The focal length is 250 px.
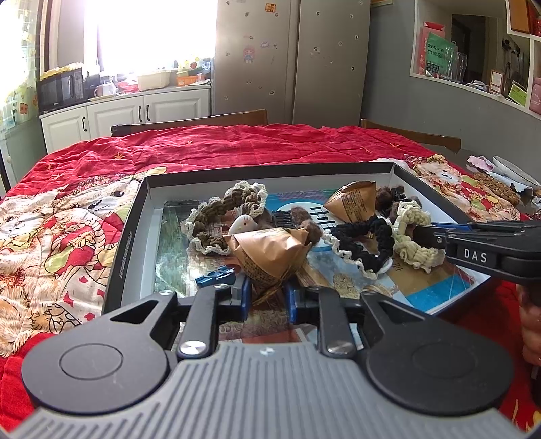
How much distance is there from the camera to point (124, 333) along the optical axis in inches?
2.38

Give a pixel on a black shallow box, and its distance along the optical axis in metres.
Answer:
(128, 238), 0.169 metres

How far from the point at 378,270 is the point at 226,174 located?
0.586 feet

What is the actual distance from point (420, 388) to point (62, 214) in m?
0.361

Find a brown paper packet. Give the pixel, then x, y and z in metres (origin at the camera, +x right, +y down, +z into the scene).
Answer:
(271, 250), at (0.002, 0.019, 0.133)

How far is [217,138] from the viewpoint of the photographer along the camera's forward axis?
46.8cm

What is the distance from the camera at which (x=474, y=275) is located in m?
0.174

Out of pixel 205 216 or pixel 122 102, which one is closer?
pixel 205 216

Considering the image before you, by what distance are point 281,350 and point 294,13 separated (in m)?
1.509

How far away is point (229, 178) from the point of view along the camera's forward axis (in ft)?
0.876

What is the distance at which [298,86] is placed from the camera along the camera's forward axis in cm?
129.3

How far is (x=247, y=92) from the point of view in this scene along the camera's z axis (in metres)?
1.250

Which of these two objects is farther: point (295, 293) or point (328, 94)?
point (328, 94)

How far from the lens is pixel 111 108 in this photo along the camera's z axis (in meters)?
1.381

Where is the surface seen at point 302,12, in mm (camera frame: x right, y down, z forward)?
(189, -1116, 1046)

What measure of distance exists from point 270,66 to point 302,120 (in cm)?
37.5

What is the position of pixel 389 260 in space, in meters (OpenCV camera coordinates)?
(0.099, 0.038, 0.186)

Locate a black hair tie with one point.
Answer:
[366,236]

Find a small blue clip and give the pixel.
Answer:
(215,275)

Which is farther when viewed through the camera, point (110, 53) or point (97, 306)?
point (110, 53)

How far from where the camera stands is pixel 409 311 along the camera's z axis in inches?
2.94

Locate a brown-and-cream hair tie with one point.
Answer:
(223, 211)
